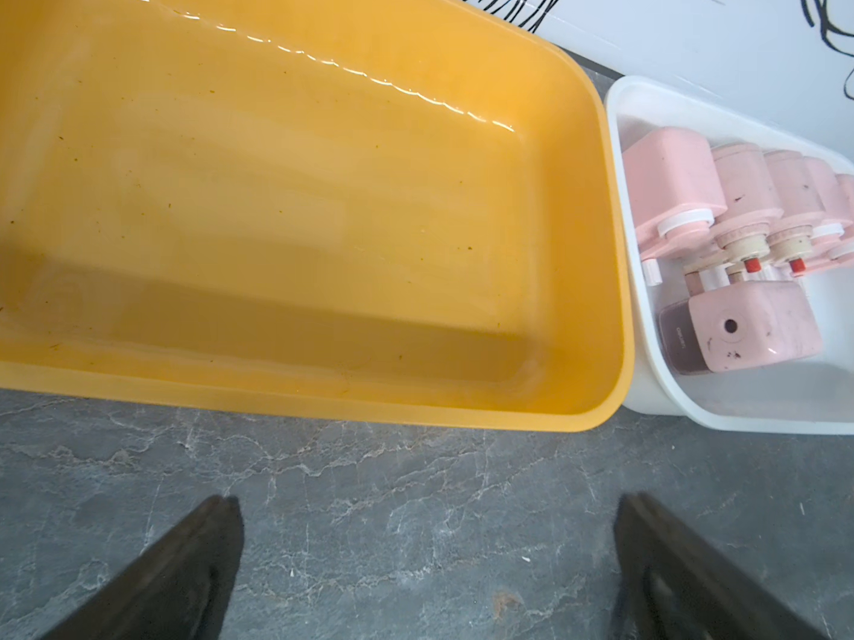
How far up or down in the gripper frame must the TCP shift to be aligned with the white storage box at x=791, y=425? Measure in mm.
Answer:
down: 106 mm
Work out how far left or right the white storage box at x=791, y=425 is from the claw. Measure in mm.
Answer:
right: 234 mm
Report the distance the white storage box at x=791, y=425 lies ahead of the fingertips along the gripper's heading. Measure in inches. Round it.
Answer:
5 in
